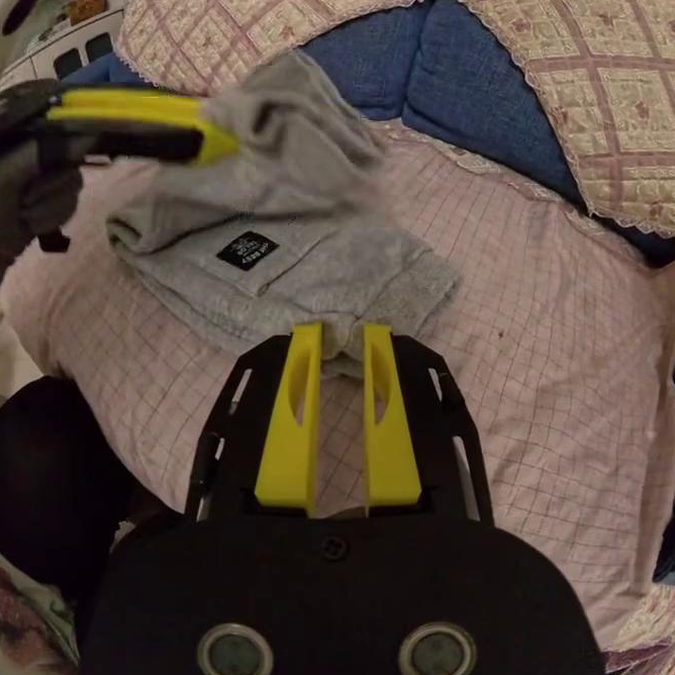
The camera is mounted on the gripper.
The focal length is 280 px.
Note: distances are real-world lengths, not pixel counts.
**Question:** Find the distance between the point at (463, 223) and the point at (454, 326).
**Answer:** About 17.8 cm, straight-line.

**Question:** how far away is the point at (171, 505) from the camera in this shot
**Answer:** 25.0 cm, roughly.

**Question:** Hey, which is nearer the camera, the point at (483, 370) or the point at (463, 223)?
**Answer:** Pretty sure it's the point at (483, 370).

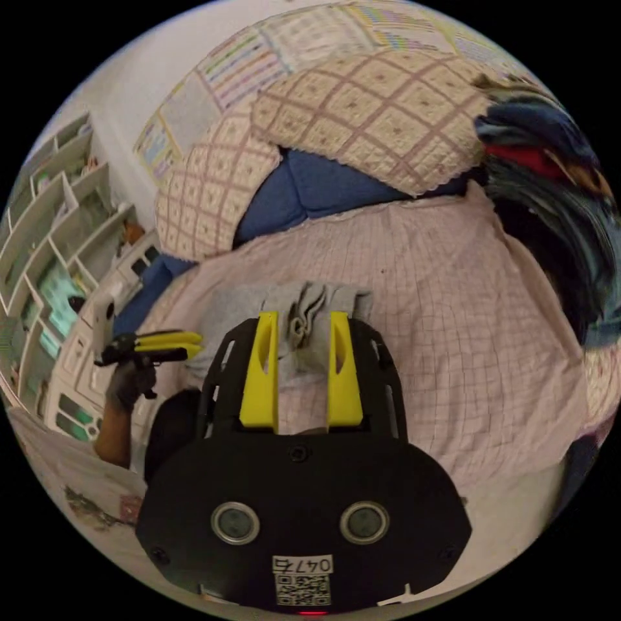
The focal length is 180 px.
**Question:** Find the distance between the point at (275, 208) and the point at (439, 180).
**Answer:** About 65.4 cm, straight-line.

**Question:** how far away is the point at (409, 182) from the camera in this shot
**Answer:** 46.2 cm, roughly.

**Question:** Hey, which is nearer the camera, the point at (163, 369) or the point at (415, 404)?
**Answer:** Pretty sure it's the point at (415, 404).

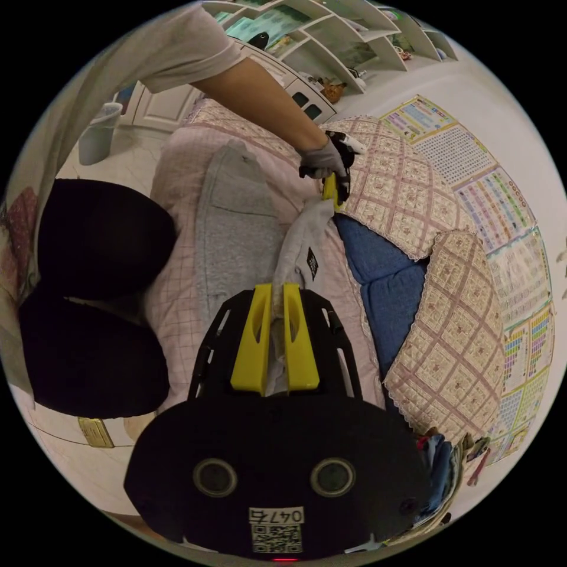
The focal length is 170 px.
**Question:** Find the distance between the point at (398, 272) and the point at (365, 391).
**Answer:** About 53.6 cm, straight-line.

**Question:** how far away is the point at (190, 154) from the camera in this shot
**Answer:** 37.5 cm, roughly.

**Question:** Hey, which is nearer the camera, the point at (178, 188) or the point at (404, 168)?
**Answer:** Pretty sure it's the point at (178, 188).

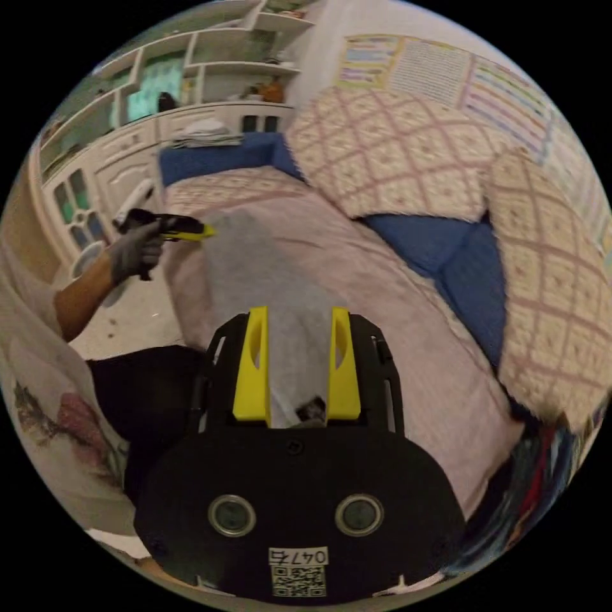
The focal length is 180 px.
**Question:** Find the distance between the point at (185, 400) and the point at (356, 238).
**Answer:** About 67.4 cm, straight-line.

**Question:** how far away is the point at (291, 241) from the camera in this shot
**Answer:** 53.7 cm, roughly.

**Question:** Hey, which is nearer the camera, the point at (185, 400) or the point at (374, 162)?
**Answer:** Pretty sure it's the point at (185, 400).

